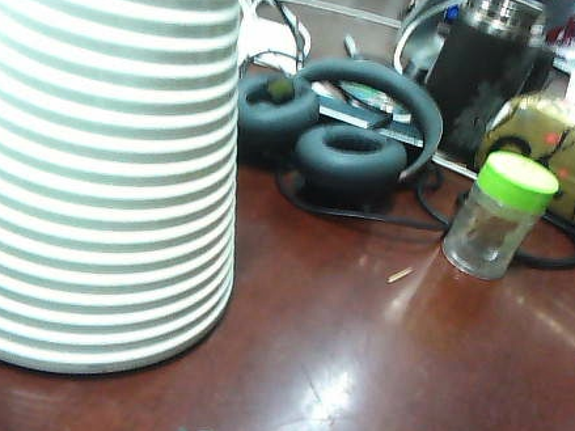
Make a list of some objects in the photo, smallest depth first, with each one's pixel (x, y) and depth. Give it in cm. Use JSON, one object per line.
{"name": "clear jar with green lid", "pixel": [511, 191], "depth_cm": 39.9}
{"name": "black cable", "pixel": [291, 195], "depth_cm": 45.5}
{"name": "dark gray headphones", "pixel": [277, 114], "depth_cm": 45.5}
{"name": "black cable", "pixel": [421, 186], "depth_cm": 52.6}

